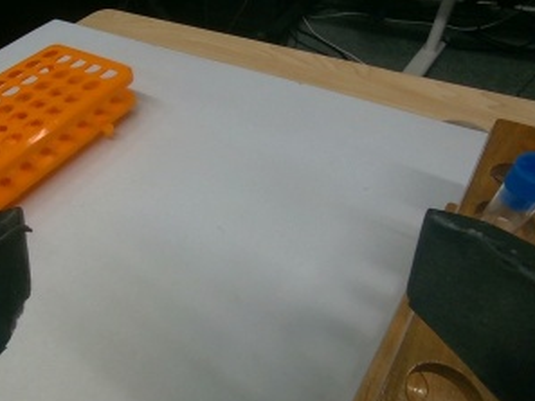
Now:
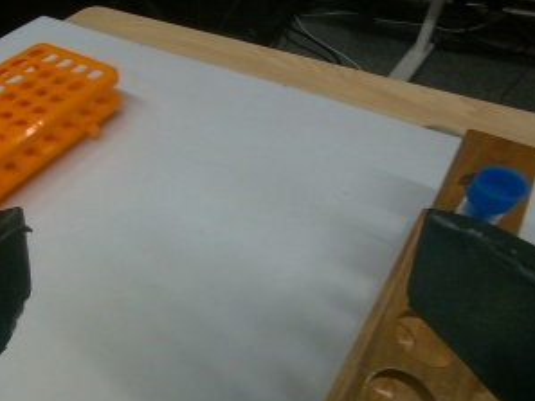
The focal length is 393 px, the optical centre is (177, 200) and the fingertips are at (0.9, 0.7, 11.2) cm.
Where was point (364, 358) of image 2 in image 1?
[401, 353]
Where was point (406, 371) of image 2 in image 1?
[447, 364]
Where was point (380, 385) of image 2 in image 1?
[412, 382]
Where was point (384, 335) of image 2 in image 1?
[421, 328]
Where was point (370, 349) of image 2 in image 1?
[406, 343]
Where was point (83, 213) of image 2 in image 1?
[99, 212]
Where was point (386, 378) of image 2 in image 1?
[421, 373]
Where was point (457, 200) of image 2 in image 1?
[492, 190]
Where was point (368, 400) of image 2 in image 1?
[407, 395]
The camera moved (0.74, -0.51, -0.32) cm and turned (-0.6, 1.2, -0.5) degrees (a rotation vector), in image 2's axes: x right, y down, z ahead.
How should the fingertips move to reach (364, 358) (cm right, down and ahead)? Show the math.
Same point in image 1: (401, 353)
Lens distortion: small
With the camera's turn undone = (401, 353) rotated by (0.6, -1.2, 0.5) degrees = (388, 348)
Disparity in x = 388 - 364 = 24 px
Pixels from centre = 388 - 177 = 211 px
Depth = (focal length * move right - pixels from centre * move ahead) / disparity = (393 * 0.74 - 211 * (-0.32)) / 24 = (290.82 - (-67.52)) / 24 = 358.34 / 24 = 14.9 cm
Right of the camera ≈ 7.2 cm
Down from the camera ≈ 6.1 cm
Offset = (right, down, depth) - fingertips = (7.2, 6.1, 14.9) - (0.9, 0.7, 11.2) = (6.3, 5.4, 3.7) cm
If I closed now, would that point be between the fingertips? no
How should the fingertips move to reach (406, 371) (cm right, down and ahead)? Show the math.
Same point in image 1: (447, 364)
Lens distortion: small
With the camera's turn undone = (447, 364) rotated by (0.6, -1.2, 0.5) degrees = (433, 359)
Disparity in x = 433 - 406 = 27 px
Pixels from centre = 433 - 177 = 256 px
Depth = (focal length * move right - pixels from centre * move ahead) / disparity = (393 * 0.74 - 256 * (-0.32)) / 27 = (290.82 - (-81.92)) / 27 = 372.74 / 27 = 13.8 cm
Right of the camera = (x - centre x) * depth / focal length = (406 - 177) * 13.8 / 393 = 8.0 cm
Down from the camera = (y - centre y) * depth / focal length = (371 - 200) * 13.8 / 393 = 6.0 cm
Offset = (right, down, depth) - fingertips = (8.0, 6.0, 13.8) - (0.9, 0.7, 11.2) = (7.1, 5.3, 2.6) cm
If I closed now, would that point be between the fingertips? no
